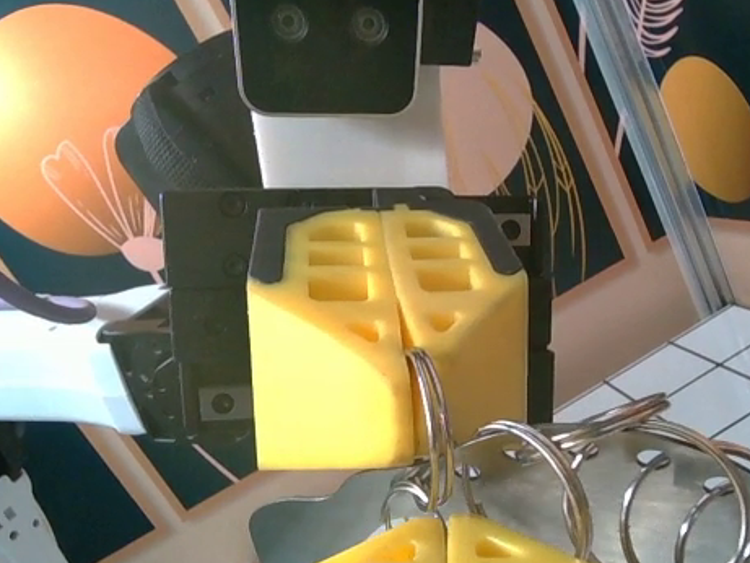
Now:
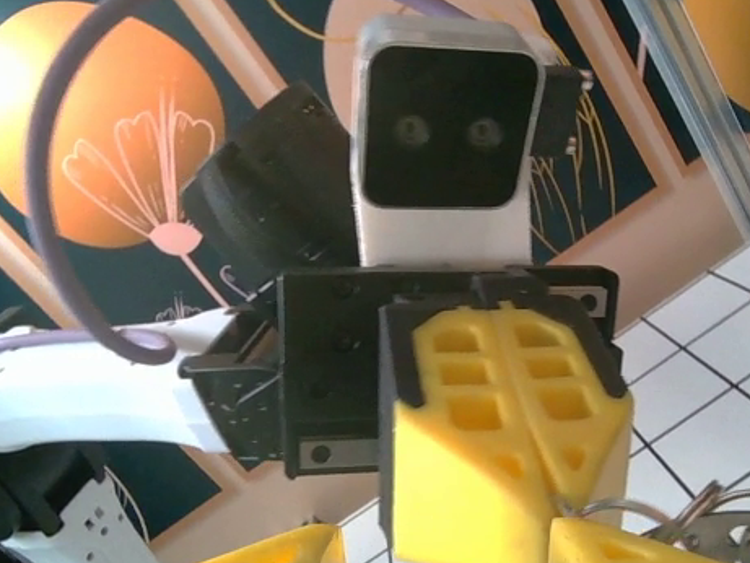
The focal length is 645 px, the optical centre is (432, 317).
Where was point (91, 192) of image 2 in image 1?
[67, 196]
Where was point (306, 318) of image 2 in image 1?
moved
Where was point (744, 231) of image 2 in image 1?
[700, 309]
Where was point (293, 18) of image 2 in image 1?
hidden
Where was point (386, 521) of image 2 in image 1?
moved
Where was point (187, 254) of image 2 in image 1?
[157, 271]
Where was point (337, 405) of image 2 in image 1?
moved
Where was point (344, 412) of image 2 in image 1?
moved
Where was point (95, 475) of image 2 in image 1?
moved
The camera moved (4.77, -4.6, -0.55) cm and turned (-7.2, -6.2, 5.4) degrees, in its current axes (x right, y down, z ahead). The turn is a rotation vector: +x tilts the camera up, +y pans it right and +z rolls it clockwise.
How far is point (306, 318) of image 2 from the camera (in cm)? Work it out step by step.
Match in image 1: it moved, so can't triangulate
Depth by eye ≈ 17.0 cm
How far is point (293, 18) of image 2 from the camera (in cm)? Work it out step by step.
Match in image 1: hidden, so can't triangulate
Depth by eye ≈ 69.8 cm
